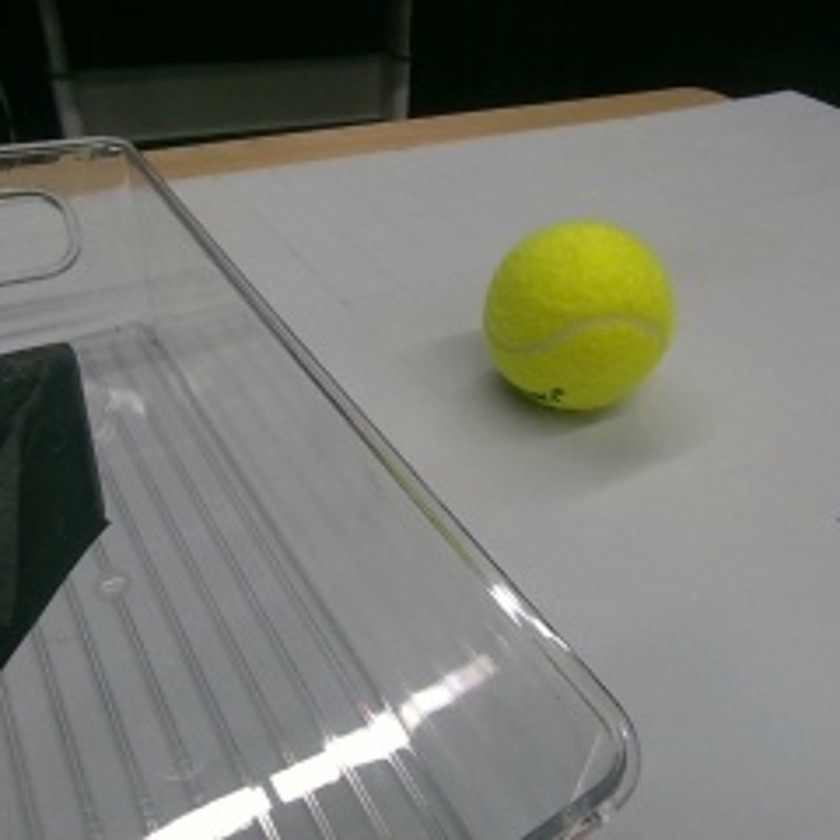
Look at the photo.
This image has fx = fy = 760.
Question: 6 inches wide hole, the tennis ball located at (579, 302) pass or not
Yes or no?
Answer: Yes

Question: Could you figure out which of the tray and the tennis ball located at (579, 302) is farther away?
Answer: The tennis ball

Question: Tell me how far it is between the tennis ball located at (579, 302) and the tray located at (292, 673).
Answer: About 5.6 inches

